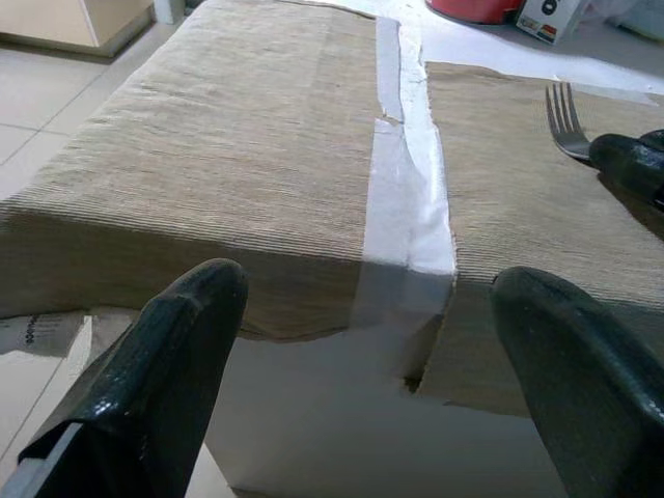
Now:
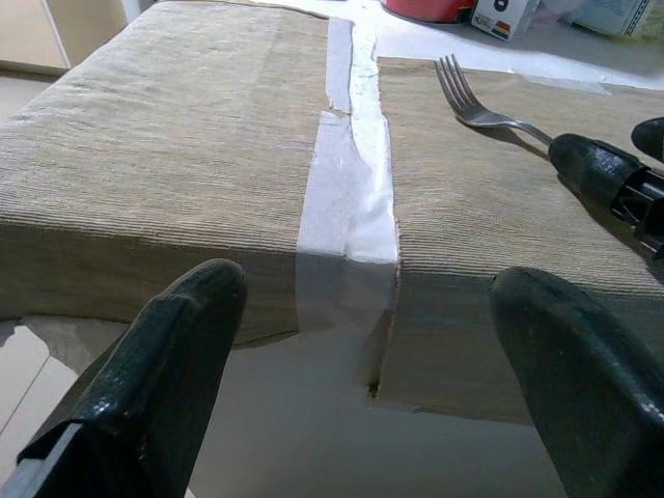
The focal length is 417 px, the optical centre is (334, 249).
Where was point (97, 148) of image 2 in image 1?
[170, 153]
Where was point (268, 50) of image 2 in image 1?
[320, 52]
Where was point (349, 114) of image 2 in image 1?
[401, 122]
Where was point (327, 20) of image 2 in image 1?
[374, 20]
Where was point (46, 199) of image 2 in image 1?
[131, 203]
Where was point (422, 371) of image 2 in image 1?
[464, 371]
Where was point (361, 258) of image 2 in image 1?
[421, 269]
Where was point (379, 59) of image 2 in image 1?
[427, 64]
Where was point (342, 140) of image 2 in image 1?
[397, 149]
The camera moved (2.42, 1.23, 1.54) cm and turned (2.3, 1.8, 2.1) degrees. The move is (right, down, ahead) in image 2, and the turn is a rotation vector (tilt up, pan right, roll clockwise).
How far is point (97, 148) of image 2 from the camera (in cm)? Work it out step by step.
In image 1: (170, 153)
Lens distortion: small
Corrected for the turn = (170, 153) rotated by (-2.3, -1.8, -2.1) degrees = (153, 176)
Disparity in x = 153 − 97 = 56 px
Pixels from centre = 153 − 334 = -181 px
Depth = (focal length × move right − pixels from centre × move ahead) ÷ disparity = (417 × 2.42 − (-181) × 1.54) ÷ 56 = (1009.14 − (-278.74)) ÷ 56 = 1287.88 ÷ 56 = 23.0 cm
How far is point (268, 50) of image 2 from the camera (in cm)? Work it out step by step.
In image 1: (320, 52)
Lens distortion: small
Corrected for the turn = (320, 52) rotated by (-2.3, -1.8, -2.1) degrees = (300, 73)
Disparity in x = 300 − 268 = 32 px
Pixels from centre = 300 − 334 = -34 px
Depth = (focal length × move right − pixels from centre × move ahead) ÷ disparity = (417 × 2.42 − (-34) × 1.54) ÷ 32 = (1009.14 − (-52.36)) ÷ 32 = 1061.5 ÷ 32 = 33.2 cm
